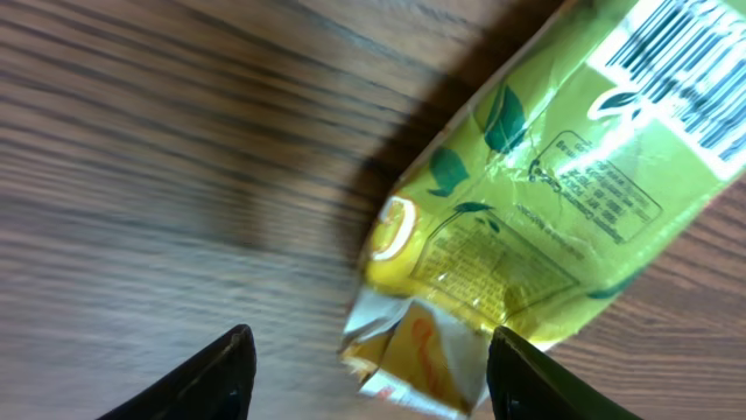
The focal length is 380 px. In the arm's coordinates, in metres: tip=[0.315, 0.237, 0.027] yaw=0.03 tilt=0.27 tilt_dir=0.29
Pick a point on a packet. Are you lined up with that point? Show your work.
Packet: at (581, 159)
Going straight down, the gripper lands at: (368, 347)
Error right in the picture ≈ 0.052 m
Error up in the picture ≈ 0.045 m
Picture right, in the arm's axes = (cos(yaw), sin(yaw)) = (cos(0.03), sin(0.03)) = (1.000, 0.030)
Picture up, in the arm's axes = (-sin(yaw), cos(yaw)) = (-0.030, 1.000)
Move = error right × picture right + error up × picture up = 0.052 × (1.000, 0.030) + 0.045 × (-0.030, 1.000) = (0.051, 0.047) m
Target = tip + move = (0.315, 0.237) + (0.051, 0.047) = (0.366, 0.284) m
Length of the move = √(0.051² + 0.047²) = 0.069 m
Lined up (within 0.02 m)? 0.069 ≥ 0.02, so no
